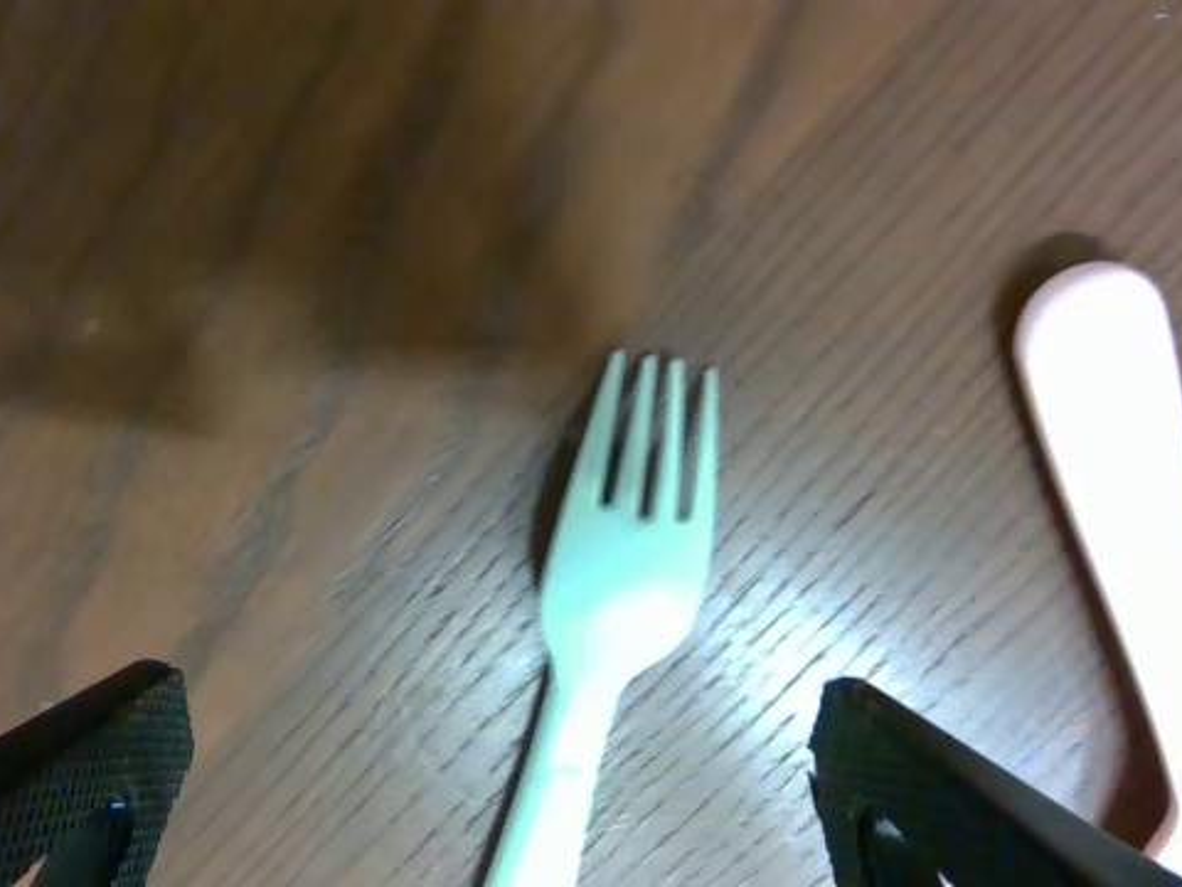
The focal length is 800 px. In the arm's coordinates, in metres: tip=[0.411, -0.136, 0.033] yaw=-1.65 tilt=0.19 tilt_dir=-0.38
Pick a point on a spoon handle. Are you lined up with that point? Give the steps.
Spoon handle: at (1097, 343)
Where the gripper would land: (481, 583)
Gap right in the picture ≈ 0.096 m
Gap up in the picture ≈ 0.042 m
Picture right, in the arm's axes = (cos(yaw), sin(yaw)) = (cos(-1.65), sin(-1.65)) = (-0.079, -0.997)
Picture up, in the arm's axes = (-sin(yaw), cos(yaw)) = (0.997, -0.079)
Move = gap right * picture right + gap up * picture up = 0.096 * (-0.079, -0.997) + 0.042 * (0.997, -0.079) = (0.034, -0.099) m
Goal = tip + move = (0.411, -0.136) + (0.034, -0.099) = (0.445, -0.235) m
Length of the move = sqrt(0.034^2 + (-0.099)^2) = 0.105 m
Lined up (within 0.02 m)? 0.105 >= 0.02, so no
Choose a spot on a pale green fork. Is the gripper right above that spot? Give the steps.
Pale green fork: at (626, 577)
Where the gripper would land: (481, 583)
Gap right in the picture ≈ 0.023 m
Gap up in the picture ≈ 0.006 m
Picture right, in the arm's axes = (cos(yaw), sin(yaw)) = (cos(-1.65), sin(-1.65)) = (-0.079, -0.997)
Picture up, in the arm's axes = (-sin(yaw), cos(yaw)) = (0.997, -0.079)
Move = gap right * picture right + gap up * picture up = 0.023 * (-0.079, -0.997) + 0.006 * (0.997, -0.079) = (0.004, -0.023) m
Goal = tip + move = (0.411, -0.136) + (0.004, -0.023) = (0.415, -0.159) m
Length of the move = sqrt(0.004^2 + (-0.023)^2) = 0.023 m
Lined up (within 0.02 m)? 0.023 >= 0.02, so no
